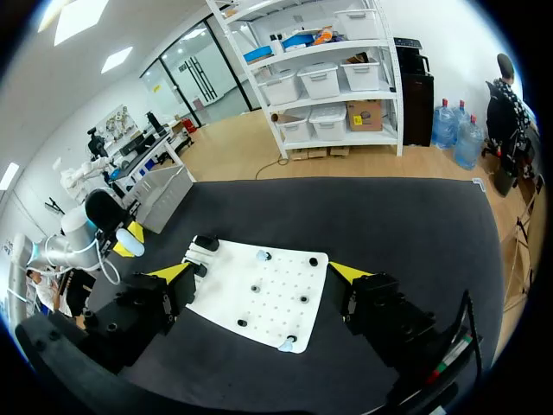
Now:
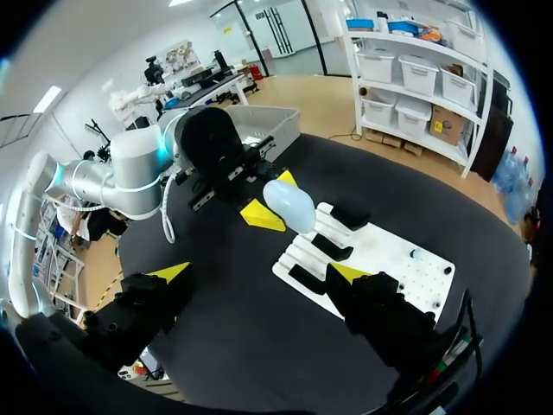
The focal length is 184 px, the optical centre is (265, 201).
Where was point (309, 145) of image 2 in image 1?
[197, 192]
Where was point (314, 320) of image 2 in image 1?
[196, 326]
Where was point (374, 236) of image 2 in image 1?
[229, 251]
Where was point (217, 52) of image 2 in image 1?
[149, 113]
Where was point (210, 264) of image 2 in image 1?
hidden
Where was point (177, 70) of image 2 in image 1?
[118, 138]
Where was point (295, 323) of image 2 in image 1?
[186, 330]
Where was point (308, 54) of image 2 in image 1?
[234, 95]
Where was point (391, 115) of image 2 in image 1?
[309, 129]
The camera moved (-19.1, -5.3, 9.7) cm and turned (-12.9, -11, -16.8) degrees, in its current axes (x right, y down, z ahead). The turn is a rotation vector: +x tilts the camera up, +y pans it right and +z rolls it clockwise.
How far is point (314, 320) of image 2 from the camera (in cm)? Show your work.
Match in image 1: (196, 326)
Lens distortion: too large to triangulate
Depth ~ 22.2 cm
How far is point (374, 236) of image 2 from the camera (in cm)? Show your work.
Match in image 1: (229, 251)
Lens distortion: too large to triangulate
Depth ~ 26.0 cm
